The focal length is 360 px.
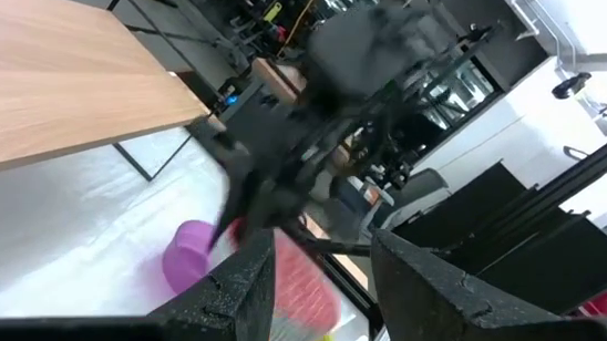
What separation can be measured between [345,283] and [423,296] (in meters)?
0.81

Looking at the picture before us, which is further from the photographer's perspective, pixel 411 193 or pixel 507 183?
pixel 507 183

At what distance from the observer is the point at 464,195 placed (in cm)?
434.4

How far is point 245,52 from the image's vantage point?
4.10 m

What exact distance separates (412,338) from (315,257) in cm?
77.8

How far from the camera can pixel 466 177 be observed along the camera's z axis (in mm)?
4828

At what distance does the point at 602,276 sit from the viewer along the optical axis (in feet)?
9.10

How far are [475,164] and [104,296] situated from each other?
5072 mm

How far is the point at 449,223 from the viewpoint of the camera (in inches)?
166.18

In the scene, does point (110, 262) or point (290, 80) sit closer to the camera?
point (110, 262)

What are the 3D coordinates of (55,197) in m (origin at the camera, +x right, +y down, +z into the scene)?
(-0.292, 0.032, 0.409)

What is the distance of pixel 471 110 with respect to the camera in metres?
4.84

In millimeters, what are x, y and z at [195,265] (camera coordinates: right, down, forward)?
(-141, 123, 457)

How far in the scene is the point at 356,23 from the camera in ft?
0.89

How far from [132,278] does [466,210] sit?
437.8 cm

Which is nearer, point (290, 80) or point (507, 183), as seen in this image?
point (290, 80)

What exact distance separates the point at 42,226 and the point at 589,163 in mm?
895

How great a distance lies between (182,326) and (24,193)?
1.492 ft

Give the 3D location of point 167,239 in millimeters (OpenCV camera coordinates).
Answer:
(-197, 101, 511)

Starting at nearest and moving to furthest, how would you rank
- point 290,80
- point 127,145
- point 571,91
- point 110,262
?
point 110,262
point 127,145
point 290,80
point 571,91

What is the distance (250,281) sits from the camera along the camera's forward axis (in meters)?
0.07

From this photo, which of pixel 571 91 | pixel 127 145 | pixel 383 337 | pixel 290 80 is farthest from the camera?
pixel 571 91

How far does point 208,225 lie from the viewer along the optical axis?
1.725ft
